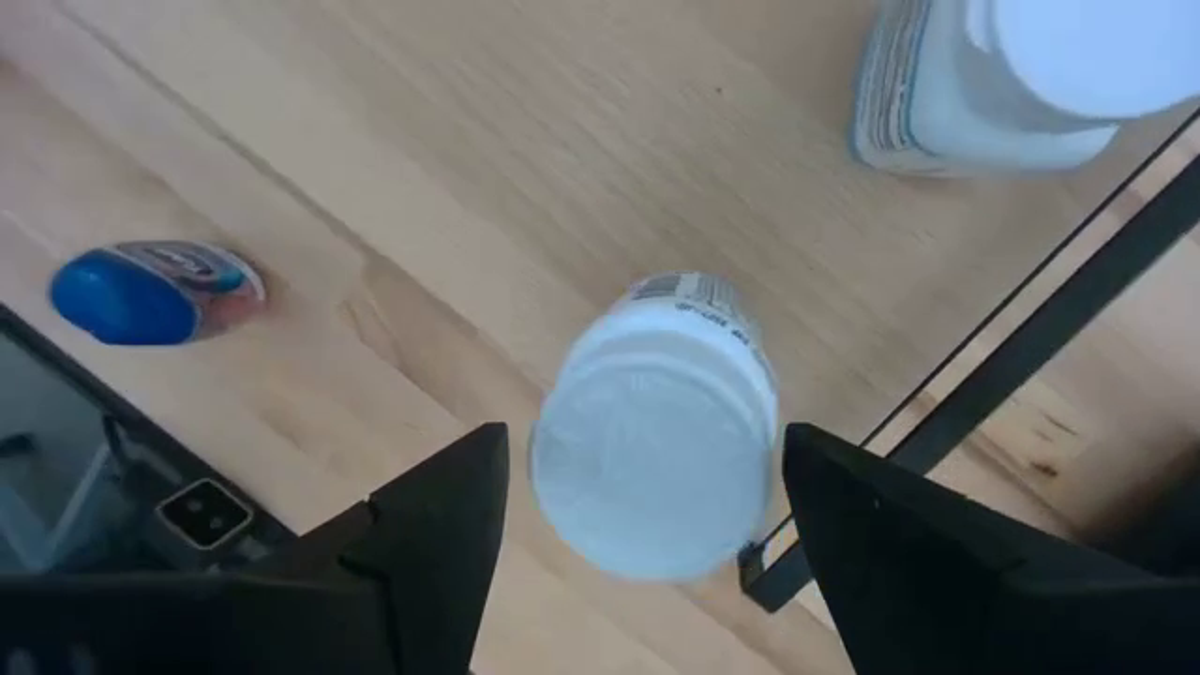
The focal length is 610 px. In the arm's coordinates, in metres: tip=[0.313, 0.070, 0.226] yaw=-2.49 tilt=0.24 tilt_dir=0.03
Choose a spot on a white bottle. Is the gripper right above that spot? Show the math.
White bottle: at (651, 441)
Going straight down, the gripper lands at: (651, 445)
Error right in the image ≈ 0.001 m
Error up in the image ≈ 0.004 m
Image right, in the arm's axes = (cos(yaw), sin(yaw)) = (cos(-2.49), sin(-2.49)) = (-0.795, -0.606)
Image up, in the arm's axes = (-sin(yaw), cos(yaw)) = (0.606, -0.795)
Move = error right · image right + error up · image up = 0.001 · (-0.795, -0.606) + 0.004 · (0.606, -0.795) = (0.002, -0.004) m
Target = tip + move = (0.313, 0.070) + (0.002, -0.004) = (0.315, 0.066) m
Length of the move = √(0.002² + (-0.004)²) = 0.004 m
Lined up (within 0.02 m)? 0.004 < 0.02, so yes
